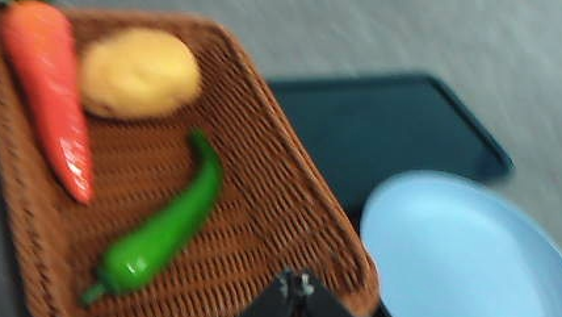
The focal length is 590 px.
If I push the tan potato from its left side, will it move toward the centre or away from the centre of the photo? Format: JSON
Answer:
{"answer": "toward the centre"}
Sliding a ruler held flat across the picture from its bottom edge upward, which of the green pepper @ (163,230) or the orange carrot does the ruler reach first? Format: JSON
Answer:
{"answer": "the green pepper"}
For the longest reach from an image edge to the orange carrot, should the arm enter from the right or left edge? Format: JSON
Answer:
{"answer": "right"}
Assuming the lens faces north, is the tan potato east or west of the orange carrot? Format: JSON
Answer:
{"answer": "east"}
